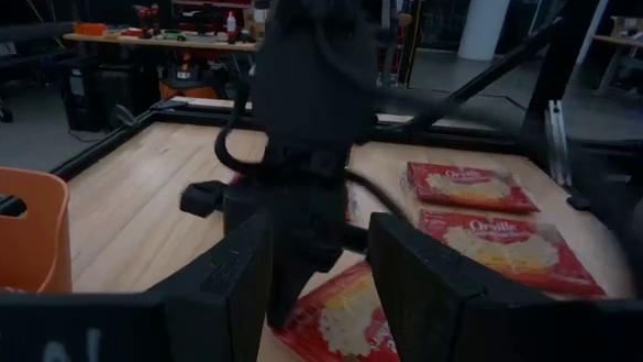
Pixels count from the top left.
What planar nudge makes the fingers point straight at the orange basket @ (3, 252) in inches?

left: 9.9 inches; down: 4.4 inches

Distance of the red packet @ (336, 330) from the gripper fingertips in inches?

roughly 8.4 inches

